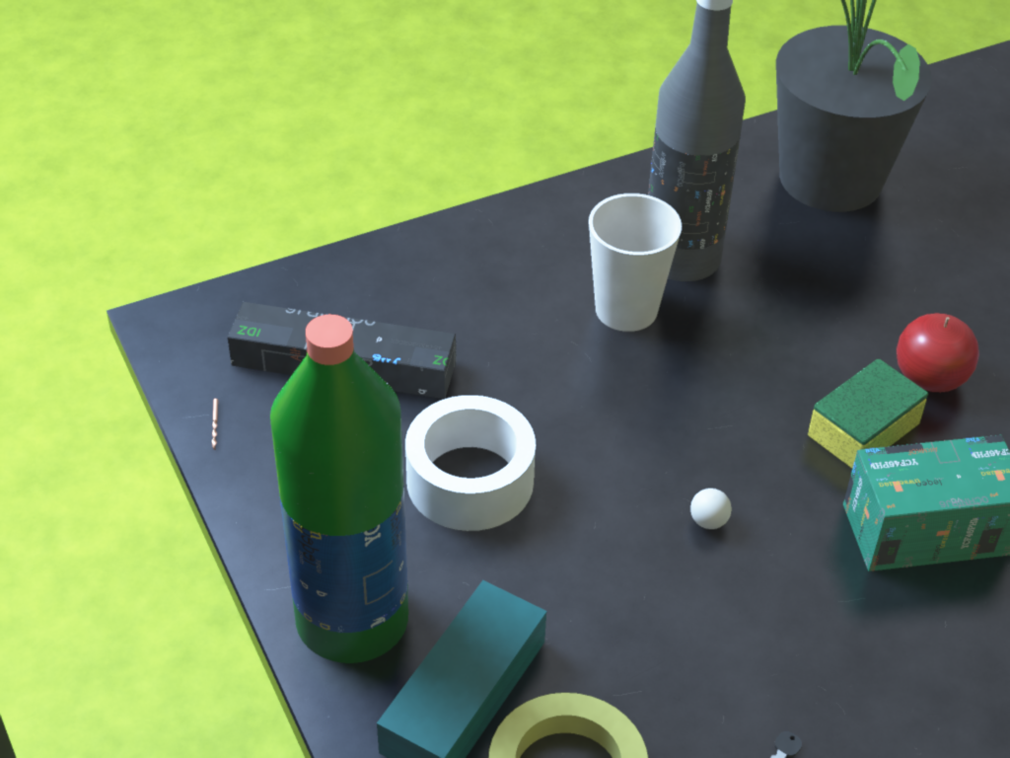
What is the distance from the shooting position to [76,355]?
2.77 meters

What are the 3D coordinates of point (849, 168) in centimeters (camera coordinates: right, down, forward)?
(32.8, -20.0, 158.1)

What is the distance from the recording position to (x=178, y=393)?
1450 mm

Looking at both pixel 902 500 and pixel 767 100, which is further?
pixel 767 100

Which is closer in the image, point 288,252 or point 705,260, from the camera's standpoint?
point 705,260

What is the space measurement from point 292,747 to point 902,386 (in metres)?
1.17

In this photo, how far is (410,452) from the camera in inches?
52.92

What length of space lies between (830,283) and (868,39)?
0.25 m

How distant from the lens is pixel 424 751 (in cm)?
116.7

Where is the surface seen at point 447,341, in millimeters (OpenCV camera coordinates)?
(-50, -33, 1449)

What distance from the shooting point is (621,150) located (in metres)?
3.18

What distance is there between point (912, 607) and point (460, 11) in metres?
2.42

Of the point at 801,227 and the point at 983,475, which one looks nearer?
the point at 983,475

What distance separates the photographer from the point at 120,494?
8.424 feet

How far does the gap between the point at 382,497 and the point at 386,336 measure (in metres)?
0.34

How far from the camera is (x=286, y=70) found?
3332mm

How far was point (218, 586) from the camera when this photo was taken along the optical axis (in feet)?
8.04

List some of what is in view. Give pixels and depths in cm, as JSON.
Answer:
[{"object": "box", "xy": [375, 341], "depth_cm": 144.6}, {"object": "ball", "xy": [710, 508], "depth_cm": 133.4}]
